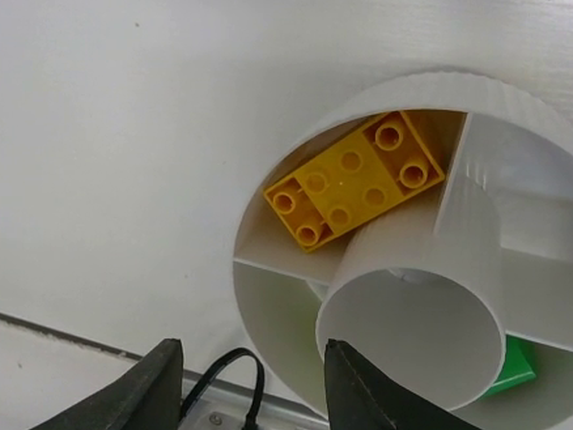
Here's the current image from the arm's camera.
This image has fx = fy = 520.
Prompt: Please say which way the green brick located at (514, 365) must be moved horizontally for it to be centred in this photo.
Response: Left.

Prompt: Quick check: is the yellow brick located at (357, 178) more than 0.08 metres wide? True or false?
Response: False.

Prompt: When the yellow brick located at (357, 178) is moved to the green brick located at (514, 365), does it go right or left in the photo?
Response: Right.

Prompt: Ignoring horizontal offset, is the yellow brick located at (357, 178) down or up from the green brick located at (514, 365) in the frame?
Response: Up.

